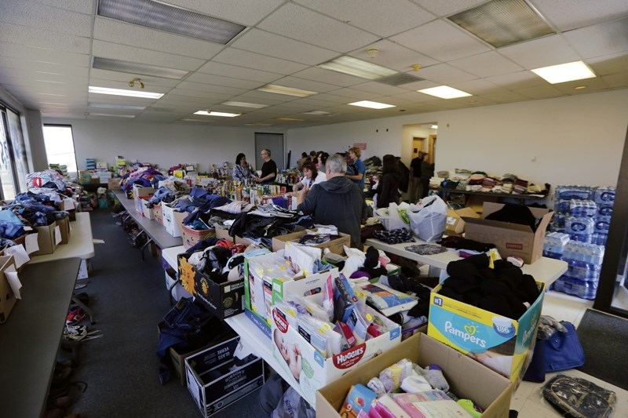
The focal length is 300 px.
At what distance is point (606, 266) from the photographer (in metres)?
3.03

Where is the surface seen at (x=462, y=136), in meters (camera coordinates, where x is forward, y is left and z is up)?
(6.80, -3.34, 1.64)

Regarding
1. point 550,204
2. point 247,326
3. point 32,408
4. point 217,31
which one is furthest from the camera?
point 550,204

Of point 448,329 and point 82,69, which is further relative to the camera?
point 82,69

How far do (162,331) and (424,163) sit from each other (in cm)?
720

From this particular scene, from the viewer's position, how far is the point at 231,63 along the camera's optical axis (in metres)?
3.45

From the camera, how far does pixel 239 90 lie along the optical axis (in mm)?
4906

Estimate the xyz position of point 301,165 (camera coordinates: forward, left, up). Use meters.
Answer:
(9.70, 0.41, 1.41)

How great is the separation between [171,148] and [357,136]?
635cm

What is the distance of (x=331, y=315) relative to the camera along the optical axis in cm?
118

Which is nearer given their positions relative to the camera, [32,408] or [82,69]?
[32,408]

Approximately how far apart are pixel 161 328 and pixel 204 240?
821 millimetres

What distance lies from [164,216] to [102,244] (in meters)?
2.80

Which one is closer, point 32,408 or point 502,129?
point 32,408

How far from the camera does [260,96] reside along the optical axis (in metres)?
5.44

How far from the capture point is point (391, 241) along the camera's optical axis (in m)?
2.64

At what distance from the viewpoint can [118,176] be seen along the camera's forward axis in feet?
29.4

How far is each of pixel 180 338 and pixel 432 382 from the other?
6.06 feet

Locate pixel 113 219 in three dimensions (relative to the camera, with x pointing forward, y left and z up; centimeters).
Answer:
(724, 479, -26)

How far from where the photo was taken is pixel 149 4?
216 centimetres

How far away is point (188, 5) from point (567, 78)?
468cm

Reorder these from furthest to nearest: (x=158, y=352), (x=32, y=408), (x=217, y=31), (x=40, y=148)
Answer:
(x=40, y=148), (x=217, y=31), (x=158, y=352), (x=32, y=408)

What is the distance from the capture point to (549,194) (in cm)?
561
